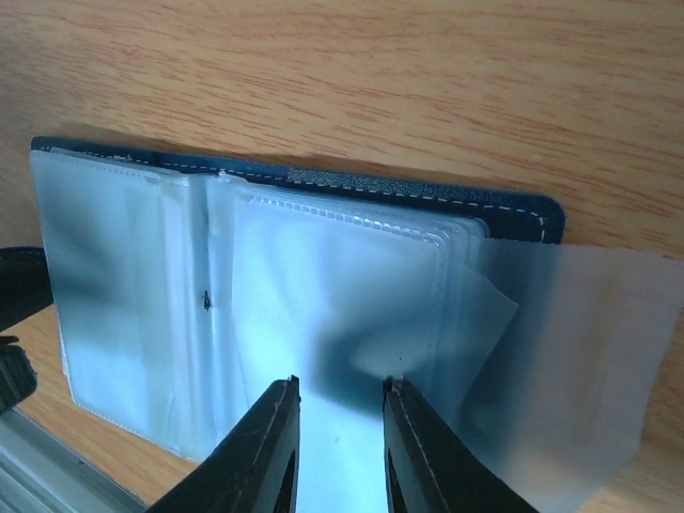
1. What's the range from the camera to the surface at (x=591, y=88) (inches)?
The surface at (x=591, y=88) sits about 2.8 inches away.
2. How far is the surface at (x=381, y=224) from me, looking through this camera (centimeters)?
8.5 centimeters or so.
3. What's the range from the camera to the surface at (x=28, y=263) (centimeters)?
I'd estimate 14.2 centimeters.
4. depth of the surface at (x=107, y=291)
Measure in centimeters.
That's 12.8 centimeters.
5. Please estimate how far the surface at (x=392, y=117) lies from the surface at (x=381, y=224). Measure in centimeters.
About 2.3 centimeters.
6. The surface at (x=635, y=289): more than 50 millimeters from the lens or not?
Yes
